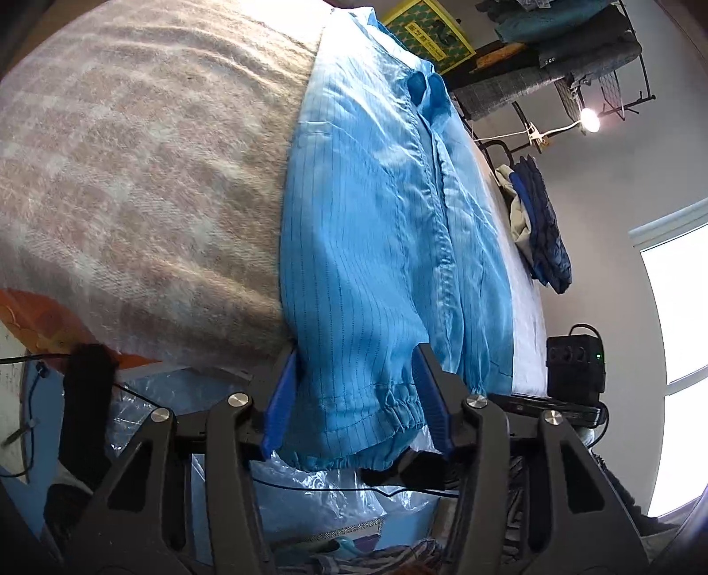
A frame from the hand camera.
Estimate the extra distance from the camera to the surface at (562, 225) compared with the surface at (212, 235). Approximately 118.2 cm.
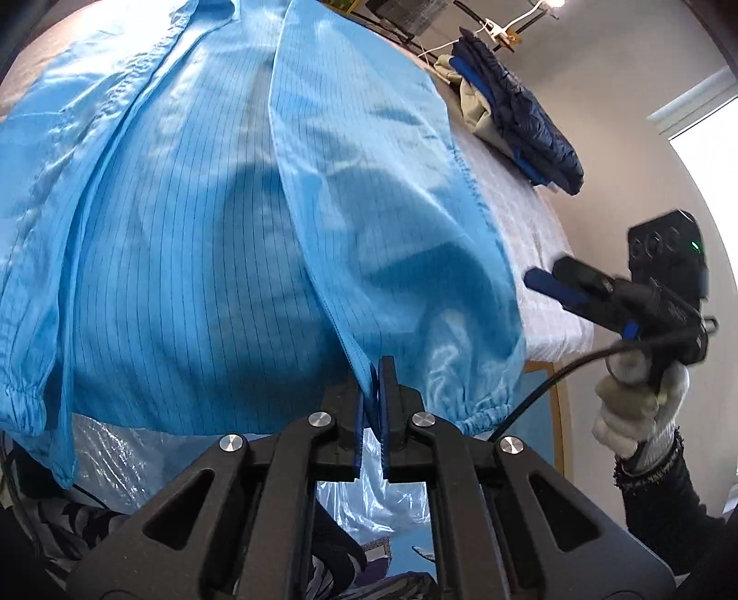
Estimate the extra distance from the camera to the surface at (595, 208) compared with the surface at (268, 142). Approximately 76.3 cm.
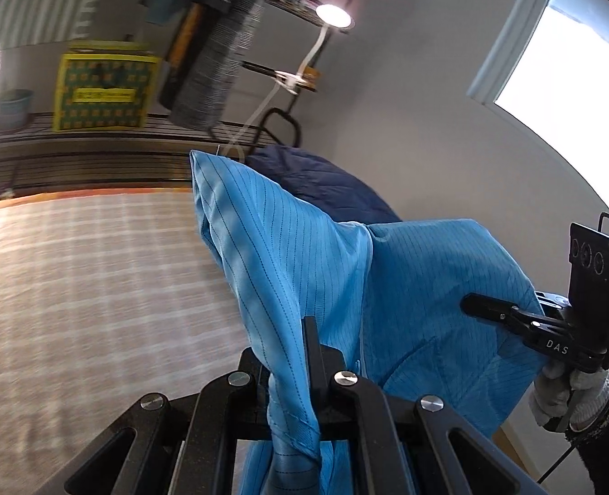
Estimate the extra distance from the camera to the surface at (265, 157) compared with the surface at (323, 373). Approximately 39.0 cm.
